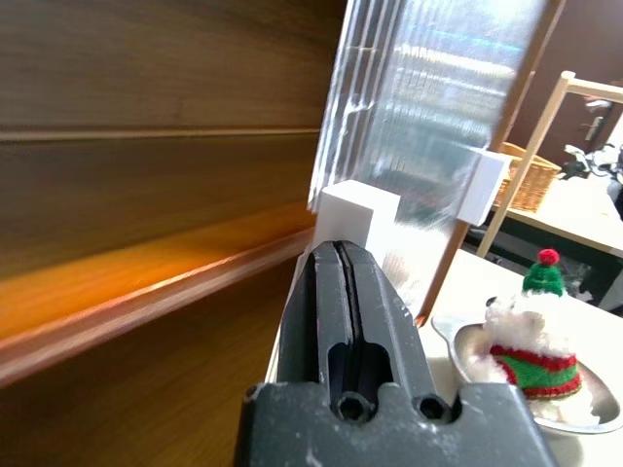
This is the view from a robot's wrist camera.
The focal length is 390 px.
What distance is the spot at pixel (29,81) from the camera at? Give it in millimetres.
Around 112 mm

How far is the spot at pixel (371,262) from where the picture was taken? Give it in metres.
Around 0.09 m

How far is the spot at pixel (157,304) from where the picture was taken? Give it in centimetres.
Around 16 cm

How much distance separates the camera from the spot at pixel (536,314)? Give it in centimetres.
Around 34 cm

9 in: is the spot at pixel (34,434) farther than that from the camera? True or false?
False

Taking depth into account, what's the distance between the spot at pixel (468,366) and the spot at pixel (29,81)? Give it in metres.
Around 0.37 m

